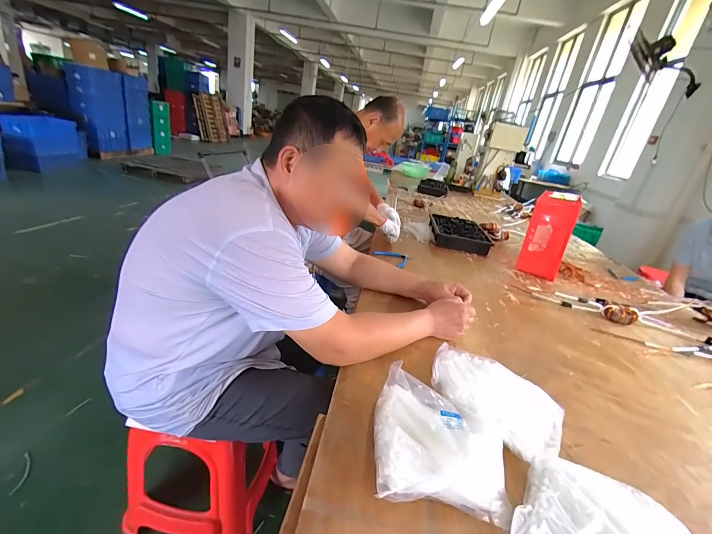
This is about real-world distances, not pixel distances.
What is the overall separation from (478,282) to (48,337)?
6.163 feet

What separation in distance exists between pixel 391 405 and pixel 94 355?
1583 millimetres

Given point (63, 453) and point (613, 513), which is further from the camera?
point (63, 453)

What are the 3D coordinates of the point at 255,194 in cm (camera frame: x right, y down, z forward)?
(-17.5, -12.6, 58.5)

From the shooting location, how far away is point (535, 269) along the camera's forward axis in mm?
1287

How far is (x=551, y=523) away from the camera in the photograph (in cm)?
40.2

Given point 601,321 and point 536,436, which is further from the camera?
point 601,321

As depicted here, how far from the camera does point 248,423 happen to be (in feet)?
2.420

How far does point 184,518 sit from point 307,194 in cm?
92.7

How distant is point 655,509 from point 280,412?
0.633 meters

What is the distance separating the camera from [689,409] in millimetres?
689

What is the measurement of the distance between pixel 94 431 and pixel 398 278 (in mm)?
1290

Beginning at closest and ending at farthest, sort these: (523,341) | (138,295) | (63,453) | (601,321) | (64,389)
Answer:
(138,295) < (523,341) < (601,321) < (63,453) < (64,389)

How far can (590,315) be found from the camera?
3.394ft

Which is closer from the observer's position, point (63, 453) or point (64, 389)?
point (63, 453)

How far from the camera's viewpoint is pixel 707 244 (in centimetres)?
135.0

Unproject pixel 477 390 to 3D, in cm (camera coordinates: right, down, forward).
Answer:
(20.6, 21.0, 57.4)

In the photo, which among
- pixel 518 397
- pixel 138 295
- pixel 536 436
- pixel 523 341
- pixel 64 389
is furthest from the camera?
pixel 64 389

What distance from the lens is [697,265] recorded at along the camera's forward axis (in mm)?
1389

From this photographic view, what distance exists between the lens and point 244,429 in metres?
0.747

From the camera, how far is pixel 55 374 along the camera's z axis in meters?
1.403

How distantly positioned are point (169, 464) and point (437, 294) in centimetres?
109.1

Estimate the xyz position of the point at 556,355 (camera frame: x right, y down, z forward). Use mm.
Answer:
(472, 209, 791)
